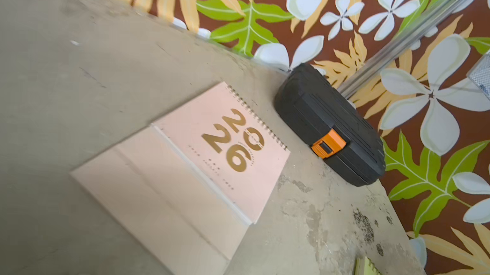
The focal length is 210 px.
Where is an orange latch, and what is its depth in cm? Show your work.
Position in the image: (331, 143)
Opposite edges: (317, 155), (339, 136)
Span in pixels = sqrt((339 - 317)^2 + (155 - 136)^2) = 29 px
Real span ≈ 5.1 cm
Depth = focal length * real span / span in pixels = 210 * 5.1 / 29 = 36.9 cm
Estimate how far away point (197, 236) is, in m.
0.203
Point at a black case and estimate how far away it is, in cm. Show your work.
Position in the image: (311, 107)
Opposite edges: (285, 80), (380, 176)
Span in pixels = sqrt((380 - 285)^2 + (176 - 80)^2) = 135 px
Real span ≈ 23.6 cm
Depth = focal length * real span / span in pixels = 210 * 23.6 / 135 = 36.7 cm
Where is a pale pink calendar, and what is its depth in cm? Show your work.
Position in the image: (214, 128)
Opposite edges: (188, 102), (271, 190)
Span in pixels = sqrt((271 - 188)^2 + (190 - 102)^2) = 121 px
Real span ≈ 15.4 cm
Depth = focal length * real span / span in pixels = 210 * 15.4 / 121 = 26.7 cm
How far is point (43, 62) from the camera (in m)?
0.204
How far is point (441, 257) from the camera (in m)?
0.472
